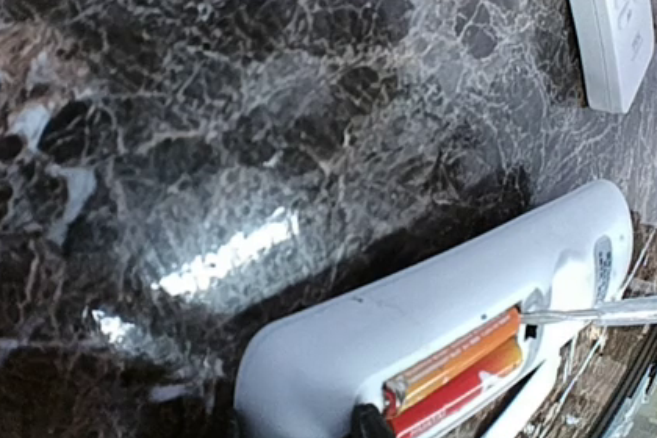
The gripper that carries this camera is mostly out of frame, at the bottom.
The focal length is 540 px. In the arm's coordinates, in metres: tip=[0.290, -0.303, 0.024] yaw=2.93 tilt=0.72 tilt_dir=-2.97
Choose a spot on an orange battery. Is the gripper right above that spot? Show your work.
Orange battery: pixel (412, 385)
Where the gripper would land: (298, 428)
Error right in the picture ≈ 0.020 m
Error up in the picture ≈ 0.006 m
Picture right, in the arm's axes = (cos(yaw), sin(yaw)) = (cos(2.93), sin(2.93)) = (-0.978, 0.210)
Picture up, in the arm's axes = (-sin(yaw), cos(yaw)) = (-0.210, -0.978)
Move = error right × picture right + error up × picture up = 0.020 × (-0.978, 0.210) + 0.006 × (-0.210, -0.978) = (-0.021, -0.002) m
New position = tip + move = (0.290, -0.303) + (-0.021, -0.002) = (0.269, -0.305) m
Length of the move = √((-0.021)² + (-0.002)²) = 0.021 m
Lined up (within 0.02 m)? 0.021 ≥ 0.02, so no
